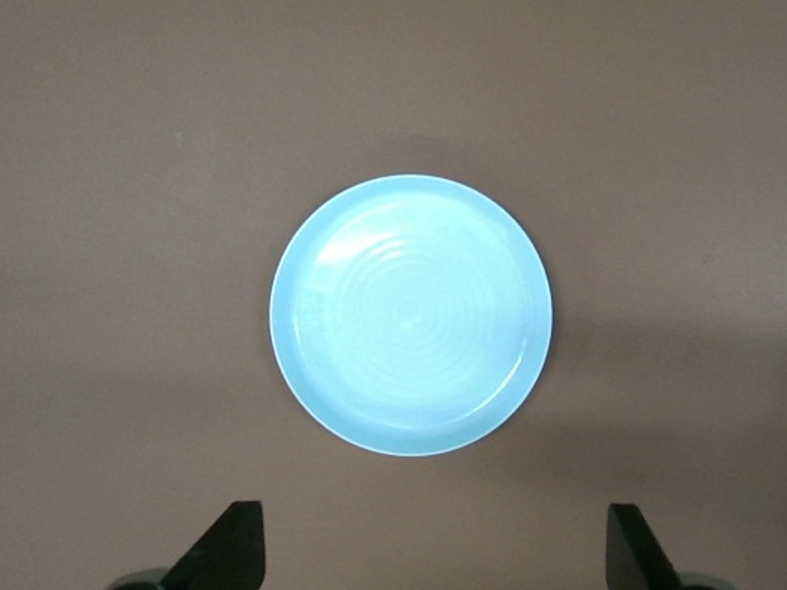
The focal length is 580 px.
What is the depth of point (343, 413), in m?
0.396
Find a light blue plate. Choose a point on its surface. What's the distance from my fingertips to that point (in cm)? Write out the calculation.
Where the fingertips would meet: pixel (435, 535), depth ≈ 16.4 cm
Light blue plate: pixel (412, 293), depth ≈ 39.5 cm
Ahead = object depth − fingertip depth = 39.5 − 16.4 = 23.1 cm
Right of the fingertips ≈ -3.0 cm
Down from the fingertips ≈ -7.7 cm
Distance = √(ahead² + right² + down²) = √(23.1² + (-3.0)² + (-7.7)²) = 24.5 cm
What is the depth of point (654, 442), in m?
0.410
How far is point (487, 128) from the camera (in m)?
0.395
